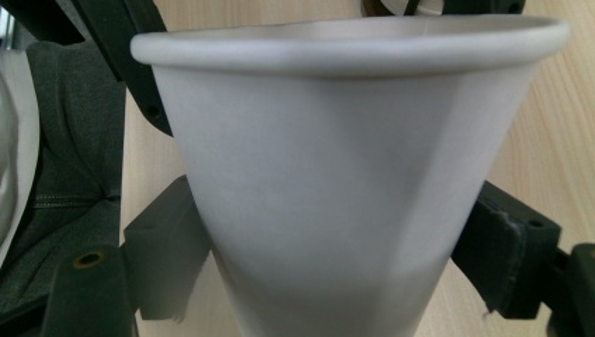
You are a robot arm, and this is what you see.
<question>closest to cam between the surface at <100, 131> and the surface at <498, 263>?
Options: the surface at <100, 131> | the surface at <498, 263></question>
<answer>the surface at <498, 263></answer>
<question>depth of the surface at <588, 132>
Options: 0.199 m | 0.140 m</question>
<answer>0.199 m</answer>
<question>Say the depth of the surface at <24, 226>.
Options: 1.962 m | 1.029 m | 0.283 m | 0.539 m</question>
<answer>0.283 m</answer>
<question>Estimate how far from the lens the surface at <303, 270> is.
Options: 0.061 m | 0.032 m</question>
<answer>0.061 m</answer>
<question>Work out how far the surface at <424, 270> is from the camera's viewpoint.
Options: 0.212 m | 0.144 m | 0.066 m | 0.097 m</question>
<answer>0.066 m</answer>
